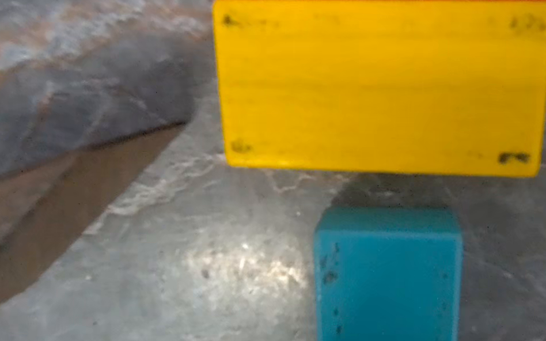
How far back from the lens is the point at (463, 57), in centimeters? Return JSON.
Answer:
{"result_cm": 6.1}
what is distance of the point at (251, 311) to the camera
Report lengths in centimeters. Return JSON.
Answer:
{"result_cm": 10.3}
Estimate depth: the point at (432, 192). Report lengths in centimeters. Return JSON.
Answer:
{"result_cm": 8.2}
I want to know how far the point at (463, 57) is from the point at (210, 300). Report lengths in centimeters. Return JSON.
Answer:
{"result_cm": 8.1}
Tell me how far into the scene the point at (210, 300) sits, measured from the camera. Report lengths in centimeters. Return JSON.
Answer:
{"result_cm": 10.5}
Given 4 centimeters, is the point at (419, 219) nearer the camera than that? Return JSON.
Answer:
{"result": false}
